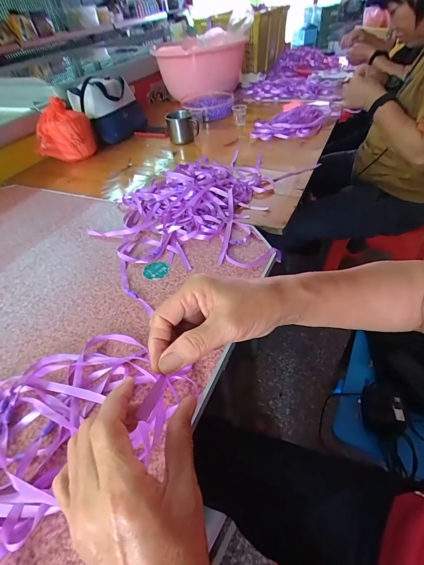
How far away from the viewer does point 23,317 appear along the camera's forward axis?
46.0 cm

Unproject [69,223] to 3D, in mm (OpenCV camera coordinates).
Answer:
(-317, -131, 648)

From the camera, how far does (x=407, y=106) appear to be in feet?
2.289

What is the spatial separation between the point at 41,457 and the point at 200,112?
41.64 inches

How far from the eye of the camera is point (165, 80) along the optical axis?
139.2 cm

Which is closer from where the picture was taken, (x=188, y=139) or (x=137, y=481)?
(x=137, y=481)

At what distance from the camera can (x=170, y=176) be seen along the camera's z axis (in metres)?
0.691

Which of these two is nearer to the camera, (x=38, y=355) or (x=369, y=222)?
(x=38, y=355)

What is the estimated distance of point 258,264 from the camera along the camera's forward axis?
1.602 feet

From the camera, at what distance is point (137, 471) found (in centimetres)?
16.7

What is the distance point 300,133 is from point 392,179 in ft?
0.935

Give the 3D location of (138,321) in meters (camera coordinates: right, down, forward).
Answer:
(-0.109, 0.058, 0.435)

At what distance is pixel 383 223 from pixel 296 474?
2.481 ft

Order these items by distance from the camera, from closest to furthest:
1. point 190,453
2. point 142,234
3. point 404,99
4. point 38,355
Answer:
1. point 190,453
2. point 38,355
3. point 142,234
4. point 404,99

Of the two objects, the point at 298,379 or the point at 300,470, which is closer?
the point at 300,470

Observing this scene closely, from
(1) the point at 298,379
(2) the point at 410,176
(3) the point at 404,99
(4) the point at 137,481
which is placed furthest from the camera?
(1) the point at 298,379

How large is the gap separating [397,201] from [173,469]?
3.012ft

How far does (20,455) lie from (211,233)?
0.423m

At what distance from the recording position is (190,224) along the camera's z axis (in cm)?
57.9

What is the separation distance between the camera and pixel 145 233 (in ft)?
1.948

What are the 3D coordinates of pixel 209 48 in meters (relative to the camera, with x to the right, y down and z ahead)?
(-0.011, -0.925, 1.156)

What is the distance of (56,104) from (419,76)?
92.5 centimetres

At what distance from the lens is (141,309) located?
44.9cm
